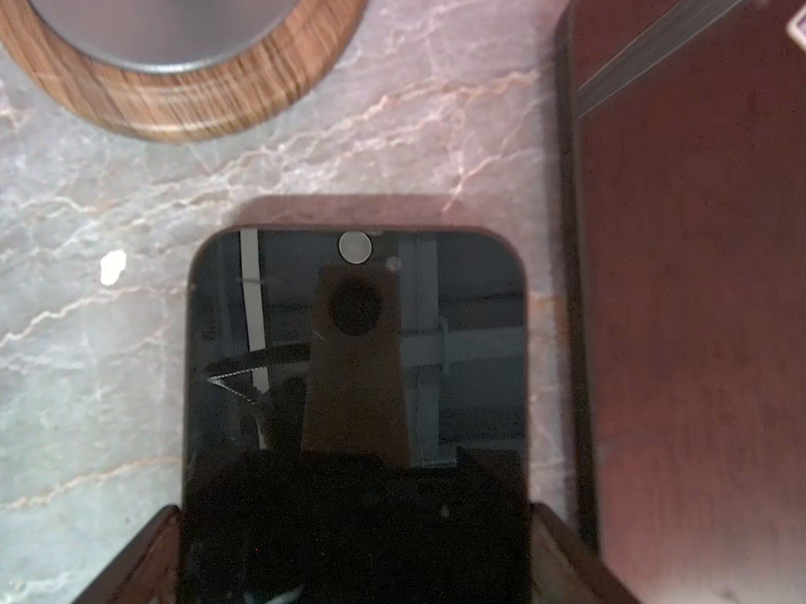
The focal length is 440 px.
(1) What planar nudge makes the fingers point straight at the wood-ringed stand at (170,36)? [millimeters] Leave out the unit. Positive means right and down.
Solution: -38, -89
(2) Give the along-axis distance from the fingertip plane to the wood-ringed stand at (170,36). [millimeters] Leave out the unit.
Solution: 49
